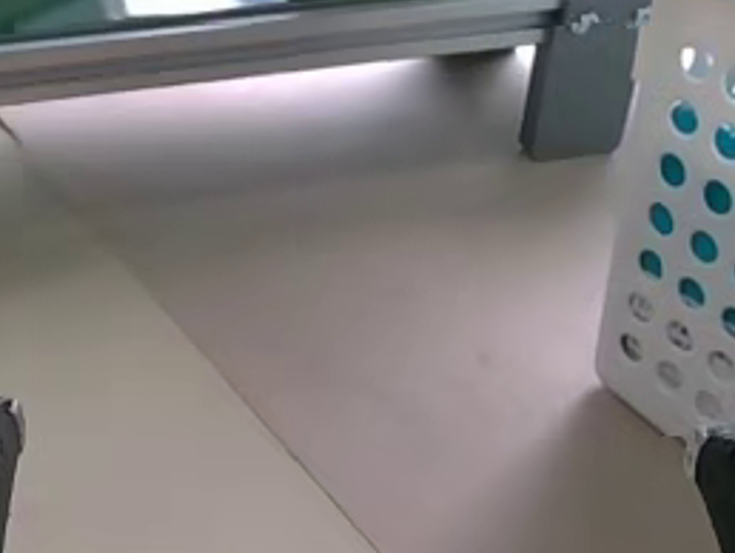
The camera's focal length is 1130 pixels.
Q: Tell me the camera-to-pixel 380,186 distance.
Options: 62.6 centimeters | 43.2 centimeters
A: 43.2 centimeters
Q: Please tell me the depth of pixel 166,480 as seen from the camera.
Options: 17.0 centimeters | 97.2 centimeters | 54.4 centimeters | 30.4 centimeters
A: 30.4 centimeters
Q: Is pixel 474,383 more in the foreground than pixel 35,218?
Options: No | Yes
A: Yes
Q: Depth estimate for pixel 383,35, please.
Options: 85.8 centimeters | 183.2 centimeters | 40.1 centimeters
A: 40.1 centimeters
